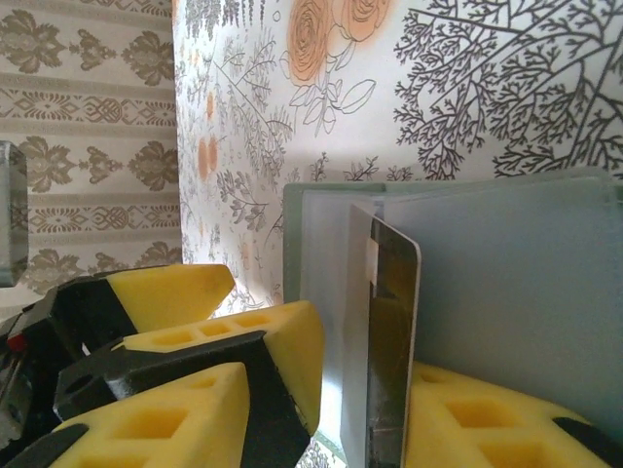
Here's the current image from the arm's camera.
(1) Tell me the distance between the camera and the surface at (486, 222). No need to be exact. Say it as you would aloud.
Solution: three inches
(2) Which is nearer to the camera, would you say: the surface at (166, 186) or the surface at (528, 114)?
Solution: the surface at (528, 114)
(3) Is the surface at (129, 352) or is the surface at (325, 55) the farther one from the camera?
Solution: the surface at (325, 55)
